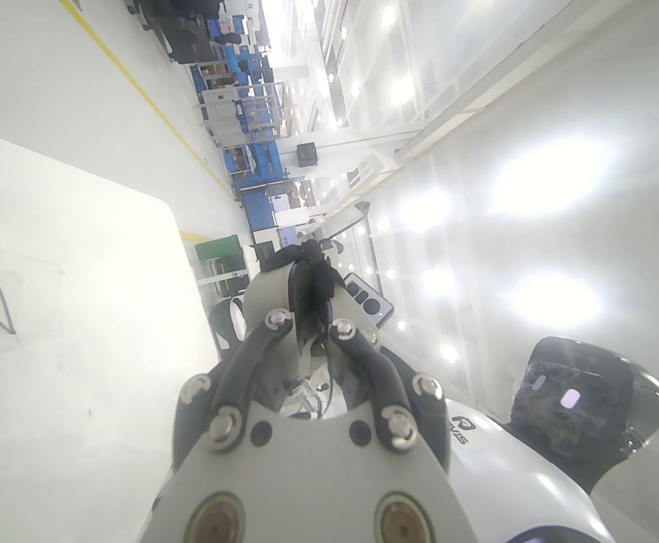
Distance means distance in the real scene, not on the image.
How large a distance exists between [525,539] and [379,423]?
41.2 centimetres

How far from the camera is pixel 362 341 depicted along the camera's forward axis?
0.287 feet

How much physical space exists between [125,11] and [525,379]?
403.3cm

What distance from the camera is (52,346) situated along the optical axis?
30.3 centimetres

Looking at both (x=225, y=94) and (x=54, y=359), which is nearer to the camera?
(x=54, y=359)

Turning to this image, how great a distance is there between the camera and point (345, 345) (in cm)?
8.7

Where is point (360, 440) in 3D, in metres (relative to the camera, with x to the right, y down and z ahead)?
(0.011, 0.045, 0.060)

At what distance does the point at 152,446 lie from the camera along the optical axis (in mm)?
423

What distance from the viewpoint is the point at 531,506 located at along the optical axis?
29.8 cm

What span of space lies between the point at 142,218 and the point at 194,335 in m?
0.361

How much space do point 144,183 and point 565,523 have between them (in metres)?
2.632

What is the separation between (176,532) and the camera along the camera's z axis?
0.046 meters

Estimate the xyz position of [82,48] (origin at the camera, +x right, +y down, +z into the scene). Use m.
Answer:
(-1.559, -1.473, 1.524)

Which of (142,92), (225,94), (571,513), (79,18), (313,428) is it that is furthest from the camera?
(225,94)

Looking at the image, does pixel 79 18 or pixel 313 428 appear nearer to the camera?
pixel 313 428

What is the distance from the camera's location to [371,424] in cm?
6.4

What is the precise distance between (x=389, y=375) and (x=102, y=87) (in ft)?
8.512

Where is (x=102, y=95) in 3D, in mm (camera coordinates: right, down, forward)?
(-1523, -1238, 1629)

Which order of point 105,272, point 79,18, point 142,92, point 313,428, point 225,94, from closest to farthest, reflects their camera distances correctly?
point 313,428 < point 105,272 < point 79,18 < point 142,92 < point 225,94

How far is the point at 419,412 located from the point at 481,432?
1.537 ft

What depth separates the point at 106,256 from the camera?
44.0 centimetres

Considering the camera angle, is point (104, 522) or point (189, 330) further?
point (189, 330)

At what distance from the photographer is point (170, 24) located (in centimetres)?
276.4
